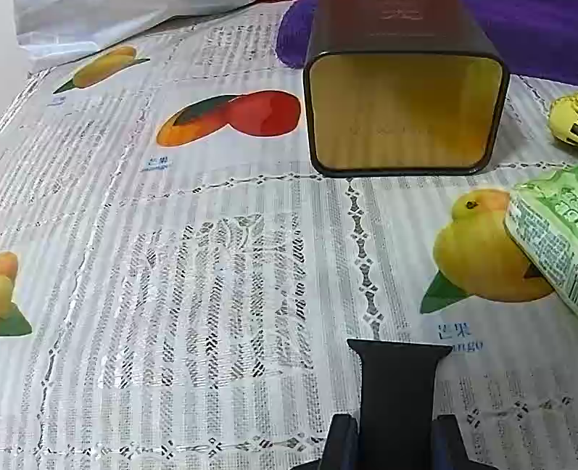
> What depth would a depth sensor at the camera report for point [512, 176]? I need it in mm.
191
> Compute the depth of point [46, 177] in camera coordinates. I need it in mm.
246
> Okay, how far behind point [34, 449] does point [318, 123] sit? I need it in mm.
54
